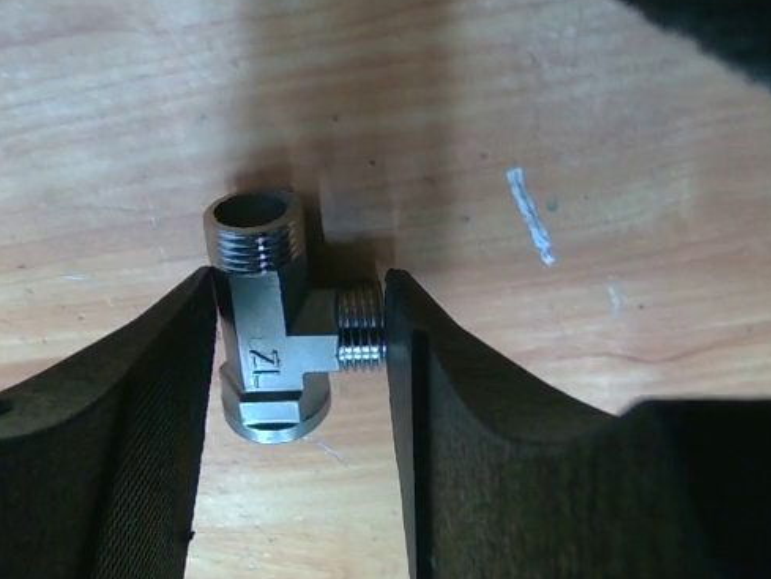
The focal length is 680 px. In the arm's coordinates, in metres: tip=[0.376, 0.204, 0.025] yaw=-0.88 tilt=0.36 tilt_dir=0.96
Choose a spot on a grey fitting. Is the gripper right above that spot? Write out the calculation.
Grey fitting: pixel (301, 332)
Where the gripper would land: (304, 290)
Gap right in the picture ≈ 0.000 m
Gap up in the picture ≈ -0.005 m
Picture right, in the arm's axes = (cos(yaw), sin(yaw)) = (cos(-0.88), sin(-0.88)) = (0.637, -0.771)
Picture up, in the arm's axes = (-sin(yaw), cos(yaw)) = (0.771, 0.637)
Move = gap right · picture right + gap up · picture up = 0.000 · (0.637, -0.771) + (-0.005) · (0.771, 0.637) = (-0.004, -0.003) m
New position = tip + move = (0.376, 0.204) + (-0.004, -0.003) = (0.372, 0.201) m
Distance to move = √((-0.004)² + (-0.003)²) = 0.005 m
Lined up (within 0.02 m)? 0.005 < 0.02, so yes
